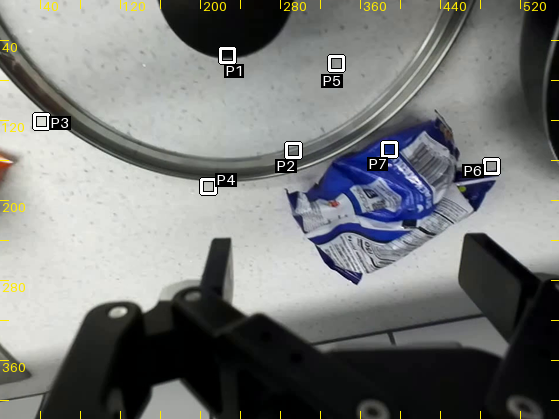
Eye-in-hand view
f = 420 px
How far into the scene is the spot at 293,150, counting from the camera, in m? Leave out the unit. 0.307
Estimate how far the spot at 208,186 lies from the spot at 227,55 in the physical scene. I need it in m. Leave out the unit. 0.145
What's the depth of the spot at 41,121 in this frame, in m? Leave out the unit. 0.274
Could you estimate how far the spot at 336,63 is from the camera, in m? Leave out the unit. 0.269
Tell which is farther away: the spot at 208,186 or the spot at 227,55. spot at 208,186
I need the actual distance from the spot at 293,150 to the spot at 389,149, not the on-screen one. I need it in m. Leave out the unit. 0.067
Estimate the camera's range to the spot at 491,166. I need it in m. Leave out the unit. 0.339
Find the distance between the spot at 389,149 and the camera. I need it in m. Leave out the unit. 0.283
